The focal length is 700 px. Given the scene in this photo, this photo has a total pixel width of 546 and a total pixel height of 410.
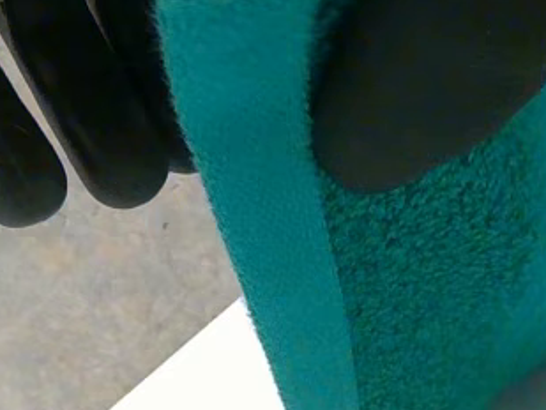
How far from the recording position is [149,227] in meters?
0.649

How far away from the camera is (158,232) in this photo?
2.138 feet

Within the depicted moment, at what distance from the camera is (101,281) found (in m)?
0.639

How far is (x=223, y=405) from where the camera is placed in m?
0.485

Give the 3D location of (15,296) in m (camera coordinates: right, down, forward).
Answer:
(-0.238, 0.084, 0.618)

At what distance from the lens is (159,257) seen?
0.653m

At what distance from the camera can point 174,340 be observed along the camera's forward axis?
2.158 ft

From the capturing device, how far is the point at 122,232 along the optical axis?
2.108ft

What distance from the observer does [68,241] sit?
2.064ft

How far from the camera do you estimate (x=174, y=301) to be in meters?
0.658
